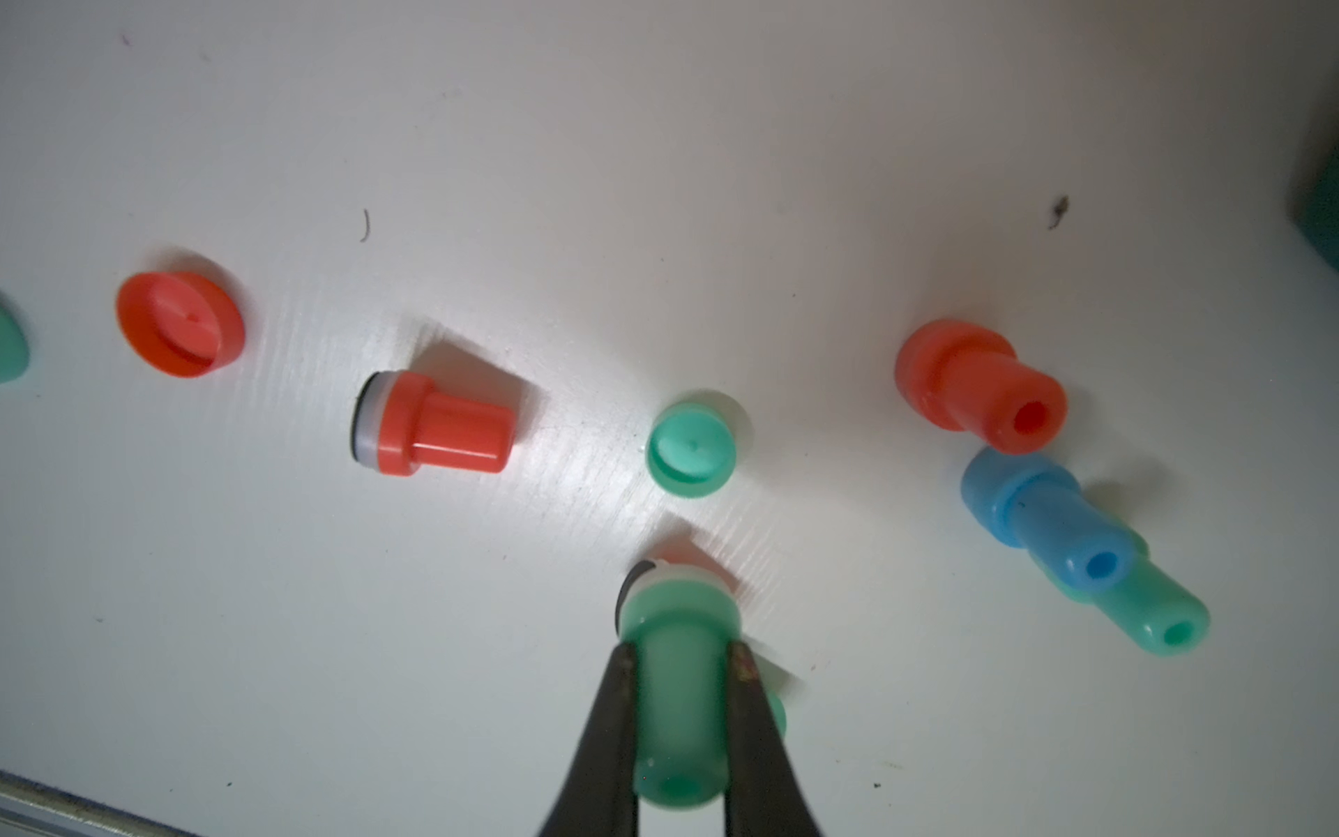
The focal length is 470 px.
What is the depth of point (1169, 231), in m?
0.129
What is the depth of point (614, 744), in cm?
6.7
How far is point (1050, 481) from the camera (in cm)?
13.1
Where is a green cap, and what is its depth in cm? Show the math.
Position in the image: (691, 444)
Opposite edges: (671, 493), (713, 409)
Span in pixels = √((713 − 671)² + (493 − 409)²) = 94 px
True span ≈ 2.7 cm
Distance from the camera = focal length × true span ÷ span in pixels = 470 × 2.7 ÷ 94 = 13.5 cm
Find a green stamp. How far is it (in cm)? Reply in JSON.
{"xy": [681, 696], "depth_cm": 7.6}
